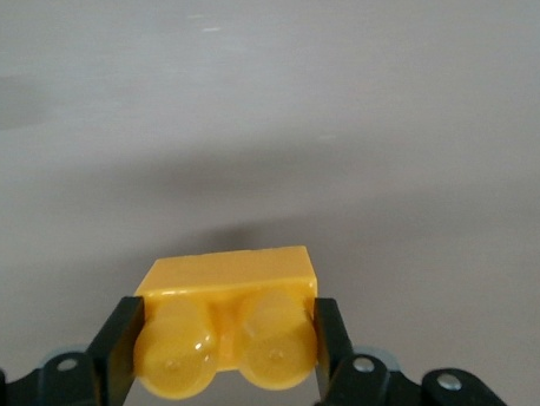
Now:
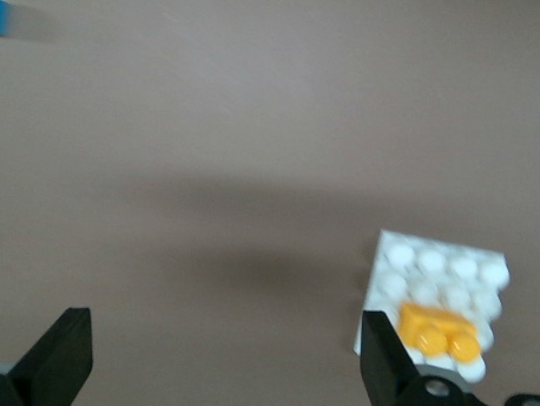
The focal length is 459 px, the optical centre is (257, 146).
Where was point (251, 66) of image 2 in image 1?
[345, 63]
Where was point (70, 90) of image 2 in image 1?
[93, 181]
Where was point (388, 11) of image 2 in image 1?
out of view
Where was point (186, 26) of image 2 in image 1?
[236, 34]
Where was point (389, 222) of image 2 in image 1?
out of view
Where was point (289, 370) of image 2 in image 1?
out of view
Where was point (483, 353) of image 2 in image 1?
out of view
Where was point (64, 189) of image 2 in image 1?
hidden
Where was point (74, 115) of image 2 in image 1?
[112, 215]
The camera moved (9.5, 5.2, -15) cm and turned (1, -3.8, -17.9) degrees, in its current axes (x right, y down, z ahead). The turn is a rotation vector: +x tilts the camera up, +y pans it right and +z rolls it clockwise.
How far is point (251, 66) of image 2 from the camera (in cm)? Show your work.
Same point in image 1: (345, 63)
Lens distortion: small
Without the rotation = (345, 63) rotated by (-1, 3.8, 17.9) degrees = (397, 106)
Shift in x = 397 − 251 = 146 px
Pixels from centre = 397 − 257 = 140 px
Depth = (focal length × move right − pixels from centre × move ahead) ÷ shift = (459 × 9.5 − 140 × (-15)) ÷ 146 = (4360.5 − (-2100)) ÷ 146 = 6460.5 ÷ 146 = 44.2 cm
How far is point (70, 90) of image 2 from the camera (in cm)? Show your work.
Same point in image 1: (93, 181)
Lens distortion: small
Without the rotation = (93, 181) rotated by (-1, 3.8, 17.9) degrees = (122, 142)
Shift in x = 122 − 70 = 52 px
Pixels from centre = 122 − 257 = -135 px
Depth = (focal length × move right − pixels from centre × move ahead) ÷ shift = (459 × 9.5 − (-135) × (-15)) ÷ 52 = (4360.5 − 2025) ÷ 52 = 2335.5 ÷ 52 = 44.9 cm
